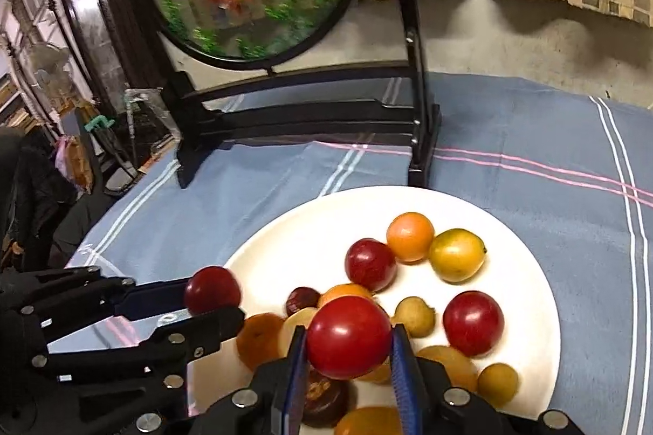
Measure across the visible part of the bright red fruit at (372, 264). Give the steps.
Physical span ≈ 3.9 cm
Edges: (347, 252), (395, 275)
Span in pixels = √((395 − 347)² + (275 − 252)²) = 53 px
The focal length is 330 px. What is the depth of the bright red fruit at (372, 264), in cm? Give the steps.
Distance = focal length × physical span / span in pixels = 330 × 3.9 / 53 = 24.3 cm
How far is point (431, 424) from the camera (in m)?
0.072
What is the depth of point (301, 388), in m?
0.096
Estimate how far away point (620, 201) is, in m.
0.231
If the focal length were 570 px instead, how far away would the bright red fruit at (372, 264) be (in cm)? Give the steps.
Distance = focal length × physical span / span in pixels = 570 × 3.9 / 53 = 41.9 cm
